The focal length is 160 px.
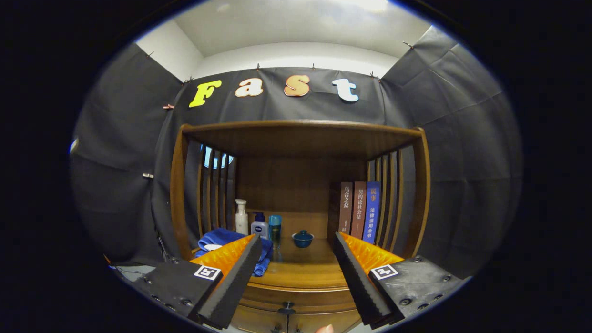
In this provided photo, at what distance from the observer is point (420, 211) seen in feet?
0.75

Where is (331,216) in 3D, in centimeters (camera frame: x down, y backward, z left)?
(19.8, -51.1, -12.2)

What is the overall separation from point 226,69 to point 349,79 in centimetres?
120.4

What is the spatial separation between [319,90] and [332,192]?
37.33 inches

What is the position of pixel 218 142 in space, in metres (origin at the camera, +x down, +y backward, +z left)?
(-0.076, -0.379, 0.207)

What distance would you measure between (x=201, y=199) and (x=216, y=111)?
963 millimetres

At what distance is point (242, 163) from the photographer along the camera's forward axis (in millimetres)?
621

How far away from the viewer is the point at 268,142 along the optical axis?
38.8 cm

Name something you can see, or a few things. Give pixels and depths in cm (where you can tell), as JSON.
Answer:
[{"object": "bottles", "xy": [259, 225], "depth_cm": 47.3}, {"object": "wooden cabinet", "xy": [300, 146], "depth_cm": 42.5}, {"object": "drawer knob", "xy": [286, 307]}, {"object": "little bowl", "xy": [302, 238], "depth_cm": 45.1}, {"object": "towel", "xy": [219, 239], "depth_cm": 32.3}]

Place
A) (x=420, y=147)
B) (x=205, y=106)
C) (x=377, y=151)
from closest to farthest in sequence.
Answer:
1. (x=420, y=147)
2. (x=377, y=151)
3. (x=205, y=106)

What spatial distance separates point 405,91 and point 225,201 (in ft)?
4.50

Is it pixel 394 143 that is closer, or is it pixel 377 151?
pixel 394 143

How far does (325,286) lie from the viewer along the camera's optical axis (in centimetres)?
22.9

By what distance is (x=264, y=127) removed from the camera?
281 mm

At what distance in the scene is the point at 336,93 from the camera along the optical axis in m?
1.06

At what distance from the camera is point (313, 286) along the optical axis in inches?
9.20

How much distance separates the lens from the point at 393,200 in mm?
364

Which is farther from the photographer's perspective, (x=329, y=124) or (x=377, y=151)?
(x=377, y=151)
